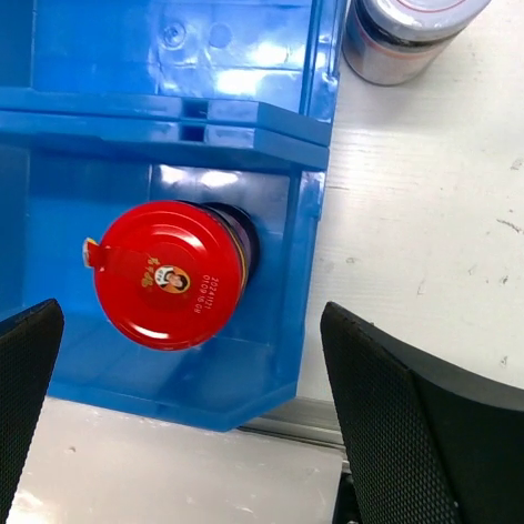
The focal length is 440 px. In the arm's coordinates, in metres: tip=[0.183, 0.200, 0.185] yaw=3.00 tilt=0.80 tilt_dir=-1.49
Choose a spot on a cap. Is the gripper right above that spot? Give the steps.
Cap: pixel (170, 273)
Going straight down, the gripper lands at: (212, 294)
Error right in the picture ≈ -0.018 m
Error up in the picture ≈ 0.008 m
Picture right, in the arm's axes = (cos(yaw), sin(yaw)) = (cos(3.00), sin(3.00)) = (-0.990, 0.141)
Picture up, in the arm's axes = (-sin(yaw), cos(yaw)) = (-0.141, -0.990)
Move = error right × picture right + error up × picture up = -0.018 × (-0.990, 0.141) + 0.008 × (-0.141, -0.990) = (0.017, -0.010) m
Goal = tip + move = (0.183, 0.200) + (0.017, -0.010) = (0.200, 0.190) m
Length of the move = √(0.017² + (-0.010)²) = 0.01972 m
Lined up (within 0.02 m)? 0.01972 < 0.02, so yes
